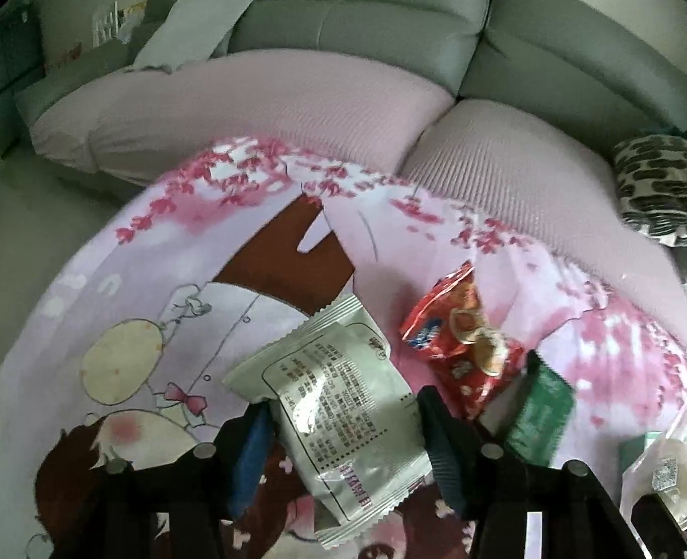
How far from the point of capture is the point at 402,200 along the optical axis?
288mm

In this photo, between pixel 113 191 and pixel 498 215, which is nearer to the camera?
pixel 498 215

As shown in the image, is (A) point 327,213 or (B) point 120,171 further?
(B) point 120,171

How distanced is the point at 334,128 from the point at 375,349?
38.7cm

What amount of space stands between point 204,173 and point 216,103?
292 mm

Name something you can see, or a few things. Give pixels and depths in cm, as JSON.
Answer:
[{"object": "red snack packet", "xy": [467, 339], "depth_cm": 16.4}, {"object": "pink cartoon cloth", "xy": [144, 279], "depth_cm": 19.7}, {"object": "white snack packet", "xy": [341, 400], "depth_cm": 9.9}, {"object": "green packet", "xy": [540, 415], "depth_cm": 14.9}, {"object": "pink cover", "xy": [270, 103], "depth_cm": 45.3}]

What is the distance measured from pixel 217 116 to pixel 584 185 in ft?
1.982

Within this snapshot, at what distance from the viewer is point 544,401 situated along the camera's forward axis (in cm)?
15.6

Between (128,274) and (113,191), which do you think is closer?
(128,274)

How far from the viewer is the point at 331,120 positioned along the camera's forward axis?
42.5 cm

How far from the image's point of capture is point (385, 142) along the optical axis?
416mm

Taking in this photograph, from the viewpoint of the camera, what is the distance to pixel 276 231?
9.26 inches

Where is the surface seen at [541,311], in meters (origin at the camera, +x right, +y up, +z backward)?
(0.168, -0.023, -0.223)

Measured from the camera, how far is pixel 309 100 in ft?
1.528

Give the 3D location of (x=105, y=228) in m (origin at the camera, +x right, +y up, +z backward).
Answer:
(-0.218, 0.054, -0.221)

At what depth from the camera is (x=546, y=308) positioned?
22.6 cm

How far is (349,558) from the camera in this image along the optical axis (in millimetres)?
116

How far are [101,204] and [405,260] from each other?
104.0 cm
